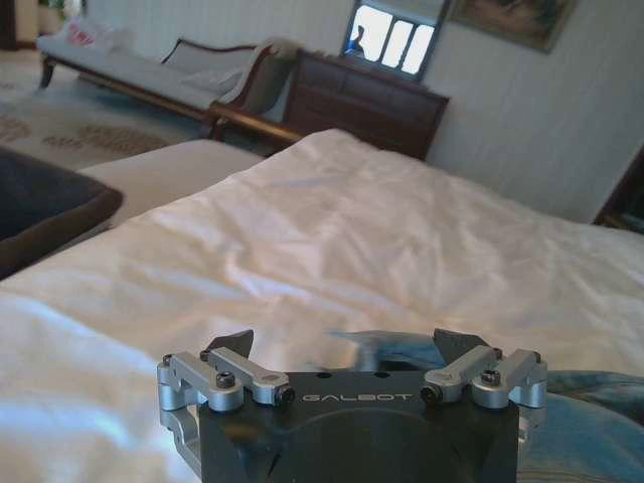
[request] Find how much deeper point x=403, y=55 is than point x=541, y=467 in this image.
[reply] 109.4 in
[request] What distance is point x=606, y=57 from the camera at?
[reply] 115.5 in
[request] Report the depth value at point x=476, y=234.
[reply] 37.8 in
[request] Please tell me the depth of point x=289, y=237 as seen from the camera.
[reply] 25.0 in
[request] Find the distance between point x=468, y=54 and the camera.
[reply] 122.1 in
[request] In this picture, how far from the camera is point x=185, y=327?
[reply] 15.4 in
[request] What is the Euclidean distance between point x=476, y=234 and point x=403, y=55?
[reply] 105.6 in
